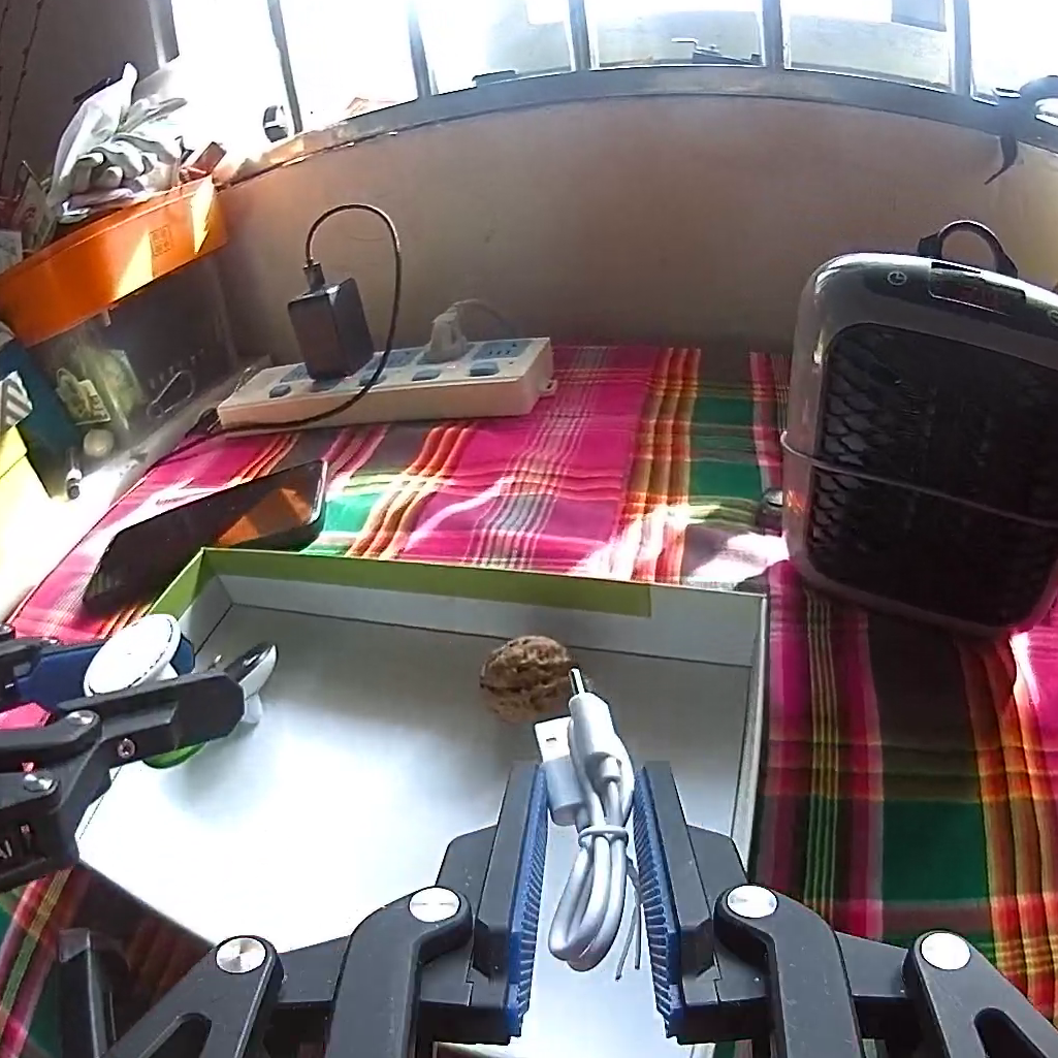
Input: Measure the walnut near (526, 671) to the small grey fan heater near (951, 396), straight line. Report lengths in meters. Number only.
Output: 0.160
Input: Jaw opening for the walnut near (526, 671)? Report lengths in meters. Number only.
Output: 0.028
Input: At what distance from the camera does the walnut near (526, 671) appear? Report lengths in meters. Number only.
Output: 0.198
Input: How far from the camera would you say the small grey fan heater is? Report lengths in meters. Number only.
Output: 0.164
